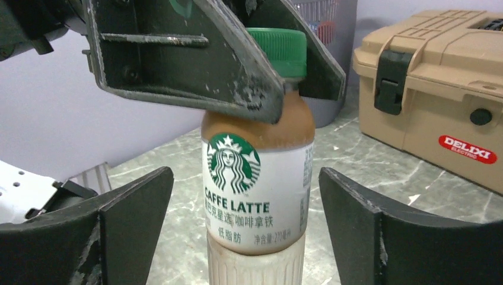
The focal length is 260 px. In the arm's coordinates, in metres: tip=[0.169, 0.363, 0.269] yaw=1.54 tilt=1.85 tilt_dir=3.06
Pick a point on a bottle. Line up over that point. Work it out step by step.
Bottle: at (257, 154)
Spot straight below the gripper: below the image
Error right in the image ≈ 0.013 m
Error up in the image ≈ -0.036 m (measured in the arm's xy plane; from this camera angle, the point appears above the landing spot)
Image right, in the arm's axes = (cos(yaw), sin(yaw)) = (cos(1.54), sin(1.54)) = (0.031, 1.000)
Image up, in the arm's axes = (-sin(yaw), cos(yaw)) = (-1.000, 0.031)
Move = error right × image right + error up × image up = 0.013 × (0.031, 1.000) + (-0.036) × (-1.000, 0.031) = (0.036, 0.012) m
Goal = tip + move = (0.169, 0.363) + (0.036, 0.012) = (0.205, 0.375) m
Length of the move = √(0.036² + 0.012²) = 0.038 m
Lined up already (within 0.02 m)? 0.038 ≥ 0.02, so no
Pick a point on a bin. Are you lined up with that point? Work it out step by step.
Bin: at (428, 59)
Spot straight below the gripper: below the image
Error right in the image ≈ 0.261 m
Error up in the image ≈ 0.275 m
Image right, in the arm's axes = (cos(yaw), sin(yaw)) = (cos(1.54), sin(1.54)) = (0.031, 1.000)
Image up, in the arm's axes = (-sin(yaw), cos(yaw)) = (-1.000, 0.031)
Move = error right × image right + error up × image up = 0.261 × (0.031, 1.000) + 0.275 × (-1.000, 0.031) = (-0.267, 0.270) m
Goal = tip + move = (0.169, 0.363) + (-0.267, 0.270) = (-0.098, 0.633) m
Length of the move = √((-0.267)² + 0.270²) = 0.380 m
Lined up (within 0.02 m)? 0.380 ≥ 0.02, so no
